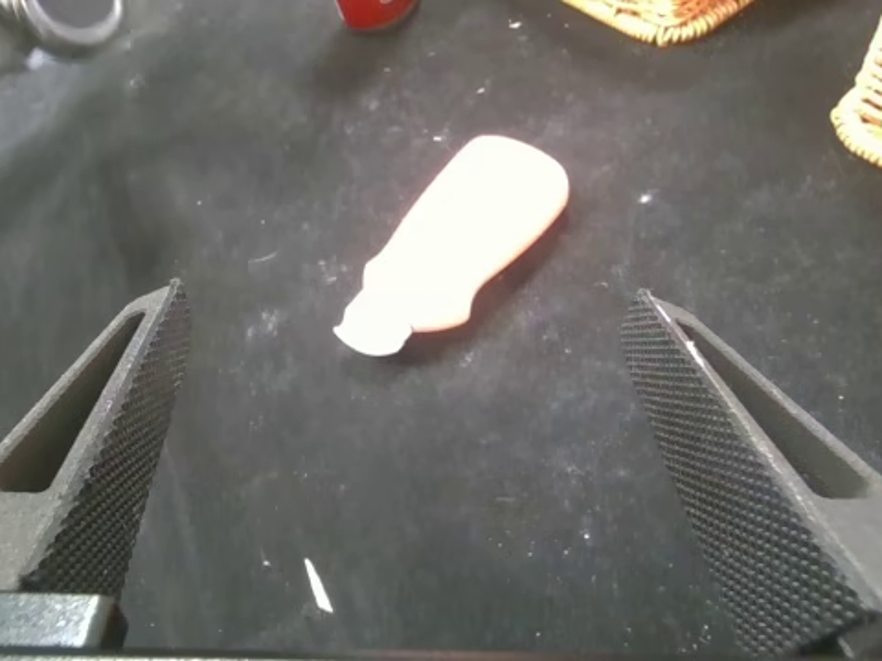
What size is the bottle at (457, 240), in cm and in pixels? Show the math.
True size: about 11.8 cm
Edges: (360, 351), (537, 150)
Size in the image = sqrt((537 - 360)^2 + (351 - 150)^2) = 268 px
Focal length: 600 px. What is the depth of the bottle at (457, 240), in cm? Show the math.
Depth = focal length * true size / size in the image = 600 * 11.8 / 268 = 26.4 cm
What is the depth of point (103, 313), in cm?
35.1
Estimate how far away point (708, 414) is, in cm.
9.9
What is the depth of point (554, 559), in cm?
20.2
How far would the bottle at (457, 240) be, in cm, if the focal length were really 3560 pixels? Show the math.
Depth = focal length * true size / size in the image = 3560 * 11.8 / 268 = 156.7 cm
